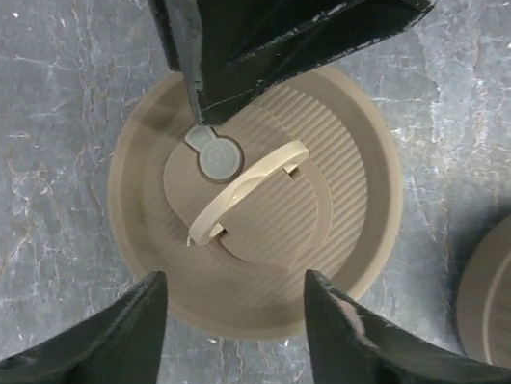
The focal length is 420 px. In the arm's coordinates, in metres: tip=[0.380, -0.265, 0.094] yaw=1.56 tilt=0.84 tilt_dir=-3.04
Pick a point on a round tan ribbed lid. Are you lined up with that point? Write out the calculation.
Round tan ribbed lid: pixel (255, 199)
Where the gripper would land if lowered vertically: (241, 272)
Offset right in the picture ≈ 0.007 m
Offset up in the picture ≈ 0.029 m
Picture right, in the arm's axes = (cos(yaw), sin(yaw)) = (cos(1.56), sin(1.56)) = (0.011, 1.000)
Picture up, in the arm's axes = (-sin(yaw), cos(yaw)) = (-1.000, 0.011)
Move = offset right * picture right + offset up * picture up = 0.007 * (0.011, 1.000) + 0.029 * (-1.000, 0.011) = (-0.029, 0.007) m
New position = tip + move = (0.380, -0.265) + (-0.029, 0.007) = (0.351, -0.258) m
Length of the move = sqrt((-0.029)^2 + 0.007^2) = 0.030 m
Lined up (within 0.02 m)? 0.030 >= 0.02, so no
